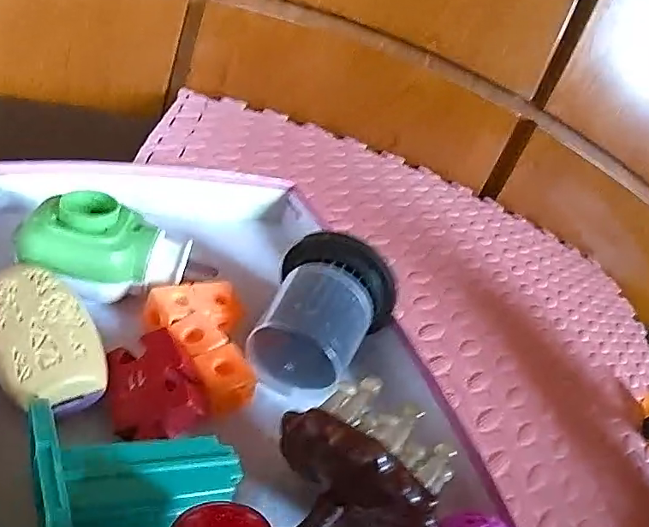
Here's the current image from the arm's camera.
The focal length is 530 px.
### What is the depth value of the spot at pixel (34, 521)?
It's about 132 mm away.

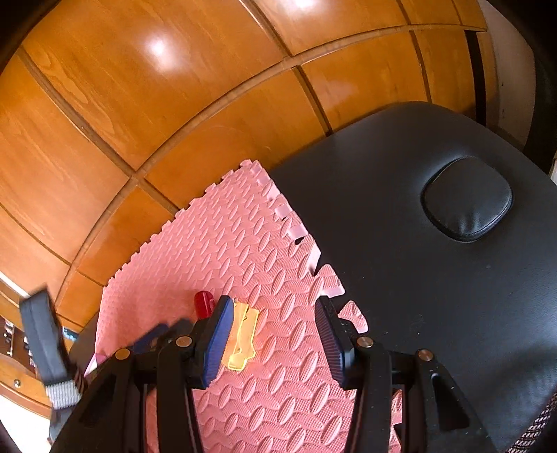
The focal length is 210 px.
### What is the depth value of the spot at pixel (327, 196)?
It's about 290 mm away.

